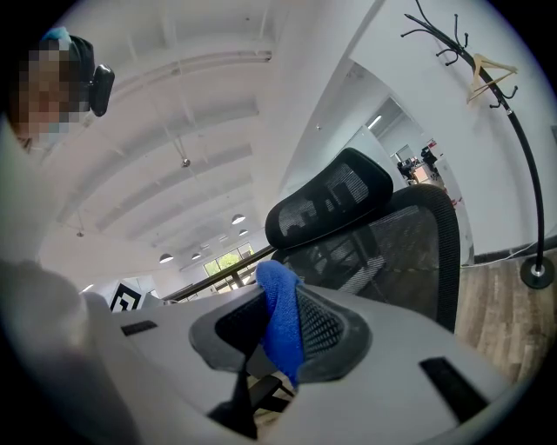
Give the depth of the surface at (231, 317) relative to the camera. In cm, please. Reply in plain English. The z-distance from the camera to the surface at (231, 317) is 6.0 cm.
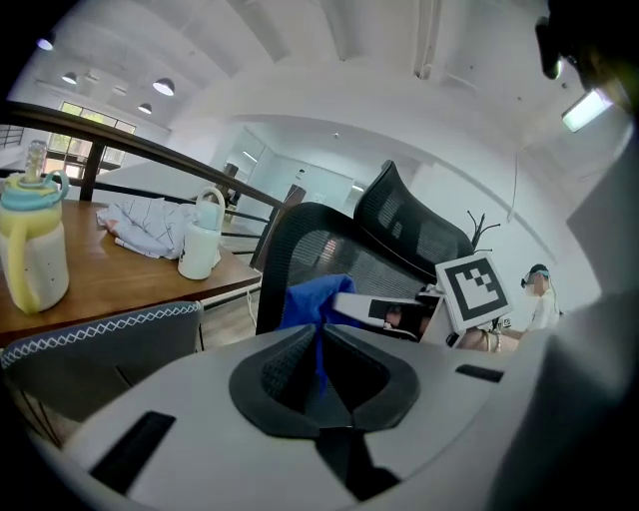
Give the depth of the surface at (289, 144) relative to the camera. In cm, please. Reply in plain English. The z-distance from the camera to the surface at (289, 144) is 321.6 cm.
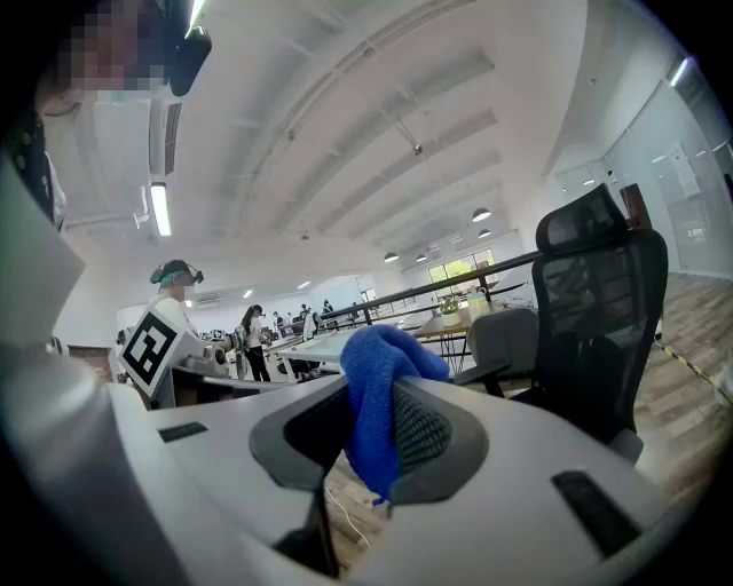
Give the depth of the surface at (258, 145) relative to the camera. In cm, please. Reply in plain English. The z-distance from the camera to the surface at (258, 145) is 170.0 cm.
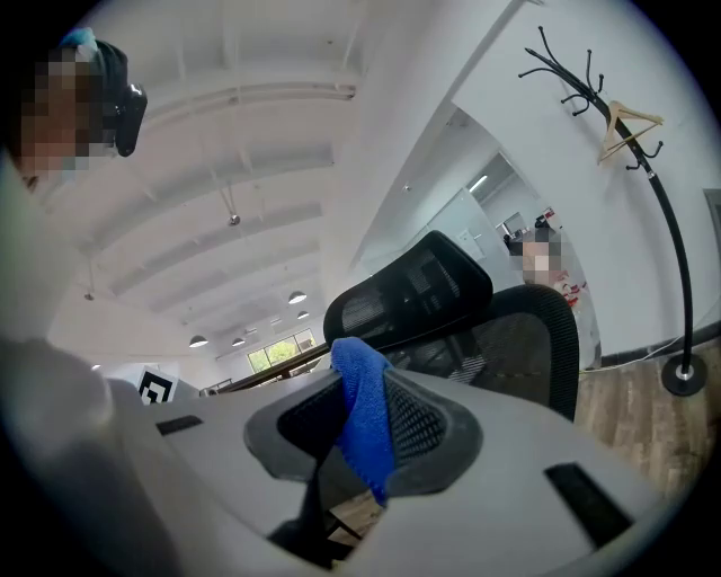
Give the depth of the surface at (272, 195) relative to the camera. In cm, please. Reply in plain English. The z-distance from the camera to the surface at (272, 195) is 262.1 cm.
